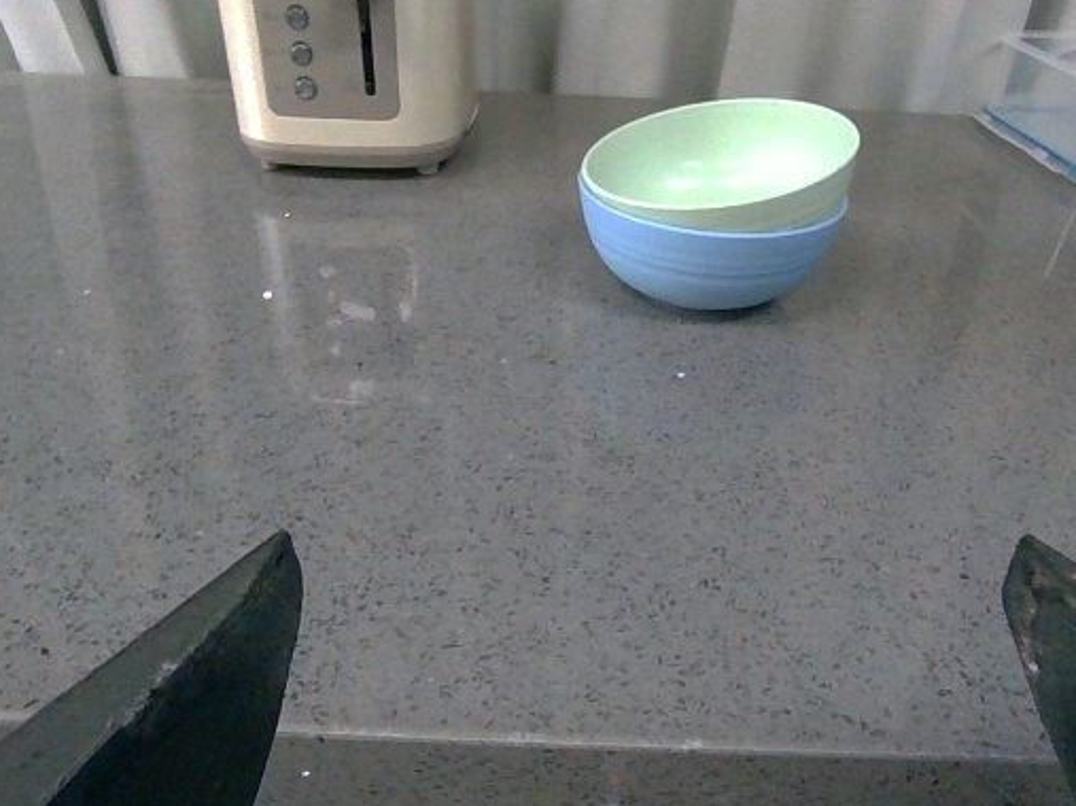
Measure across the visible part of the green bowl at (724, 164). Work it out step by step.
True size ~ 13.2 cm
Edges: (587, 156), (852, 170)
Apparent size = sqrt((852 - 587)**2 + (170 - 156)**2) = 265 px
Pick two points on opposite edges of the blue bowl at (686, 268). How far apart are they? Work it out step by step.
True size ~ 11.0 cm
Edges: (593, 241), (821, 258)
Apparent size = sqrt((821 - 593)**2 + (258 - 241)**2) = 229 px
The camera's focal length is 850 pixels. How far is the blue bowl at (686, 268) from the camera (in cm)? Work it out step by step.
Distance = focal length * true size / apparent size = 850 * 11.0 / 229 = 40.8 cm
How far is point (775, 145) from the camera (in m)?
0.463
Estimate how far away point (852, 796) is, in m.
0.229
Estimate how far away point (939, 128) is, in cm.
75.1
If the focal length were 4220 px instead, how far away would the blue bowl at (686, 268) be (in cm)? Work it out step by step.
Distance = focal length * true size / apparent size = 4220 * 11.0 / 229 = 202.7 cm
